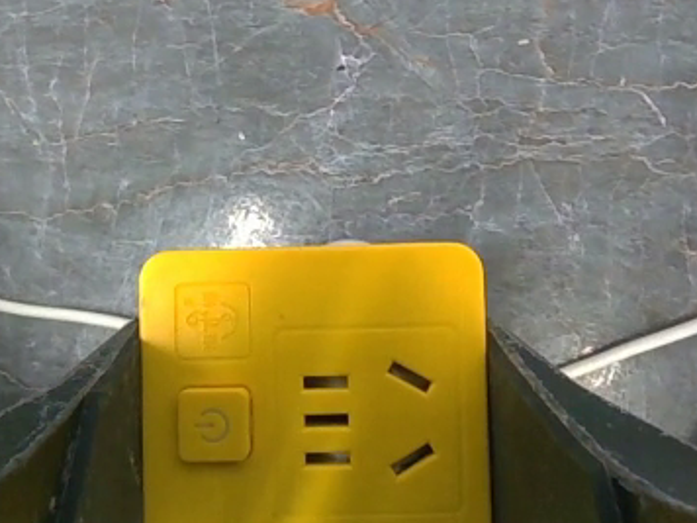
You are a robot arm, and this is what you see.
What's the distance from my viewpoint to the surface at (425, 406) (centimetres)? No need to be exact. Format: JSON

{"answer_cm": 13}

How far does the yellow plug cube near (316, 355) lie from the point of view of this shot (centimetres)? No need to be exact. Format: JSON

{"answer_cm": 13}

The surface at (611, 377) — depth (centimetres)? No need to be exact. Format: JSON

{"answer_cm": 22}

Please tell me the depth of the surface at (488, 51) as seen from the camera. Use centimetres. No need to be exact. Format: JSON

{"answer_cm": 22}

depth from camera for the surface at (560, 496)
Use centimetres. No need to be exact. Format: JSON

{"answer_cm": 9}

camera to the surface at (310, 304) distance pls
Use centimetres. No need to be exact. Format: JSON

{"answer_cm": 13}

